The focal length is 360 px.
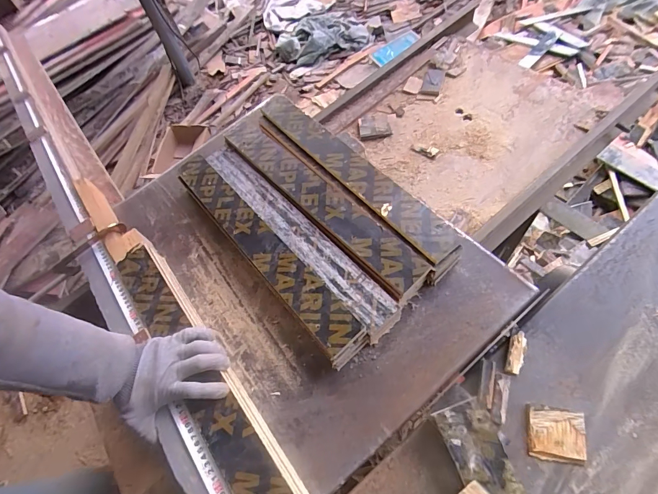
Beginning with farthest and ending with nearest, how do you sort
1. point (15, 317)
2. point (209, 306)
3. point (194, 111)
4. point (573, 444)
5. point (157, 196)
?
point (194, 111)
point (157, 196)
point (209, 306)
point (573, 444)
point (15, 317)

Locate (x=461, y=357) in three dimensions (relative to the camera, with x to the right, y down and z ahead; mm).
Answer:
(193, 161, 540)

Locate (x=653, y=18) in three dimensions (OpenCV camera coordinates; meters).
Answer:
(1.500, -1.059, 1.733)

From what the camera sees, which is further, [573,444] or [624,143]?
[624,143]

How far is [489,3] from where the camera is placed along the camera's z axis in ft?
6.766

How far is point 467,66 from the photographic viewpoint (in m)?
0.926

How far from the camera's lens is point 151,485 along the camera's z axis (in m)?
0.575

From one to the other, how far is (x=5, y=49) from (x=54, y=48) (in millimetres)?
964

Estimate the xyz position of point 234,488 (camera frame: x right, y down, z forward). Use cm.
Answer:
(-11.9, 30.3, 45.0)

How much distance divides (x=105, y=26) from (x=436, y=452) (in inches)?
91.68

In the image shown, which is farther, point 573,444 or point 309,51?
point 309,51

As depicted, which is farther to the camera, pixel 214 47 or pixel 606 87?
pixel 214 47

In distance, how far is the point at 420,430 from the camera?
0.513 m

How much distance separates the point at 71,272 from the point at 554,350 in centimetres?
84.1

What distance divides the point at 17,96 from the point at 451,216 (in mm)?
1172

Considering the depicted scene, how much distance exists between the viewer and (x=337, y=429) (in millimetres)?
523

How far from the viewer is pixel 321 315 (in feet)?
1.780

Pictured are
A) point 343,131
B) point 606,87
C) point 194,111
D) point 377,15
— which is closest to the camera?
point 343,131

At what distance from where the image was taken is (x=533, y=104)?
842mm

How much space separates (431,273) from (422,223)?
81 mm

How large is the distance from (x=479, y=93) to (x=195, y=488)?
0.962 metres

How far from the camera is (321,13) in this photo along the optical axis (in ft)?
6.911

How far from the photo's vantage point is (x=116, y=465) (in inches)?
24.38
